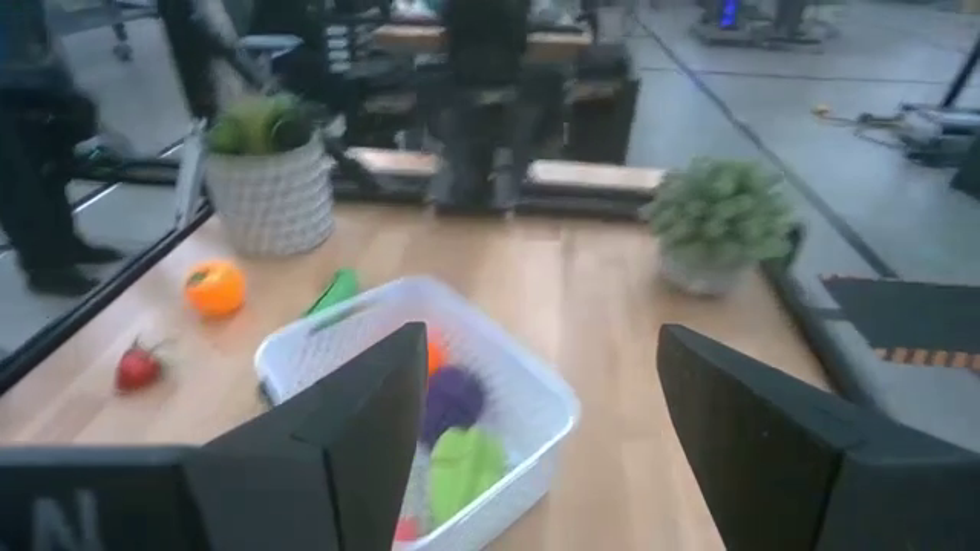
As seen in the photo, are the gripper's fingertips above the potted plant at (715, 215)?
no
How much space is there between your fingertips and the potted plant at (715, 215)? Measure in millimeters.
438 millimeters
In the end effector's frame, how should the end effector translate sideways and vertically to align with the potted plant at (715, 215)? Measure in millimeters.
212 millimeters right, 62 millimeters down
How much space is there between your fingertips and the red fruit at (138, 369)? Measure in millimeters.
439 millimeters
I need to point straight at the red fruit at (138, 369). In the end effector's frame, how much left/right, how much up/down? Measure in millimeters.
308 millimeters left, 168 millimeters down
